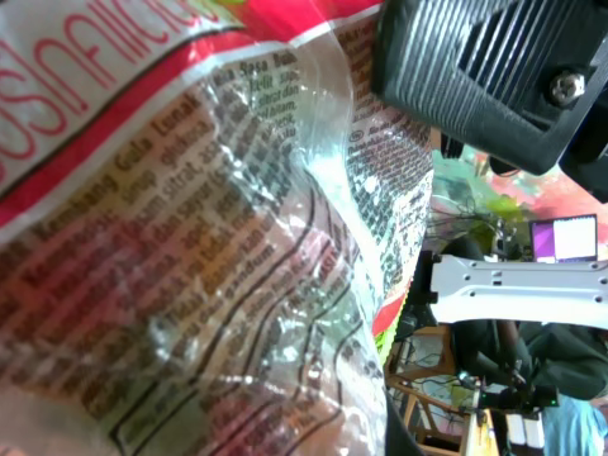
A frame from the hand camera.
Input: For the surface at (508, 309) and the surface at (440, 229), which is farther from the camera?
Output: surface at (440, 229)
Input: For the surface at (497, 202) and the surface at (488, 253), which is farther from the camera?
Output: surface at (497, 202)
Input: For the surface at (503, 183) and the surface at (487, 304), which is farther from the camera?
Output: surface at (503, 183)
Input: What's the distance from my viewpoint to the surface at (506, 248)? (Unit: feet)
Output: 6.8
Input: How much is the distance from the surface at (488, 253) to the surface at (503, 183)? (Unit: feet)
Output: 1.7
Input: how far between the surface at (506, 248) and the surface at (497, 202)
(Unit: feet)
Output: 1.4
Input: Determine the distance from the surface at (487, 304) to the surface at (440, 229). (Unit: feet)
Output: 7.0
